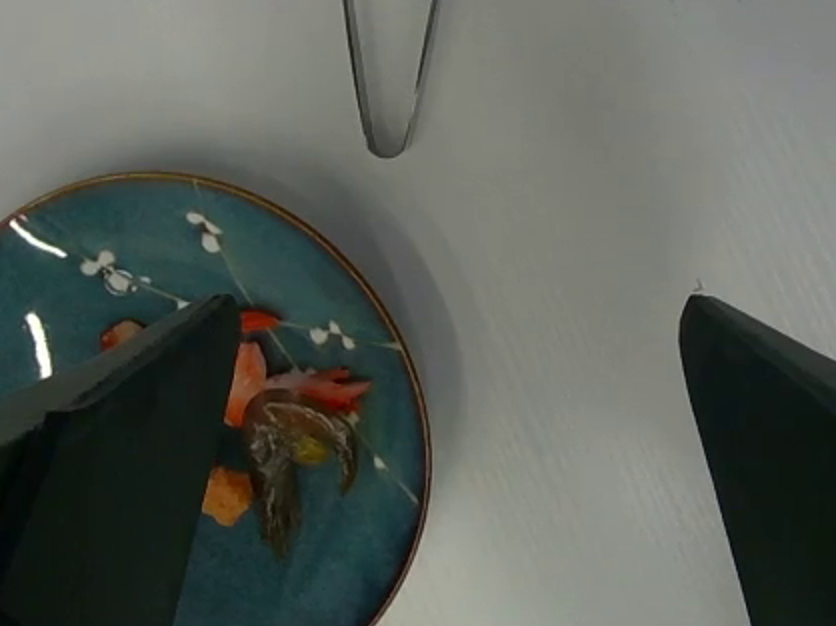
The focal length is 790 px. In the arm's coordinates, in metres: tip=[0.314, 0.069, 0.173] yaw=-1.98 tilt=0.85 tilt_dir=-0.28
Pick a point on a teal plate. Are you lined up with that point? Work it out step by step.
Teal plate: pixel (105, 255)
Where the gripper would land if it went straight down: (522, 251)
Gap right in the image ≈ -0.167 m
Gap up in the image ≈ 0.000 m
Image right, in the arm's axes = (cos(yaw), sin(yaw)) = (cos(-1.98), sin(-1.98)) = (-0.398, -0.917)
Image up, in the arm's axes = (-sin(yaw), cos(yaw)) = (0.917, -0.398)
Move = gap right × image right + gap up × image up = -0.167 × (-0.398, -0.917) + 0.000 × (0.917, -0.398) = (0.066, 0.153) m
New position = tip + move = (0.314, 0.069) + (0.066, 0.153) = (0.380, 0.222) m
Length of the move = √(0.066² + 0.153²) = 0.167 m
Lined up (within 0.02 m)? 0.167 ≥ 0.02, so no
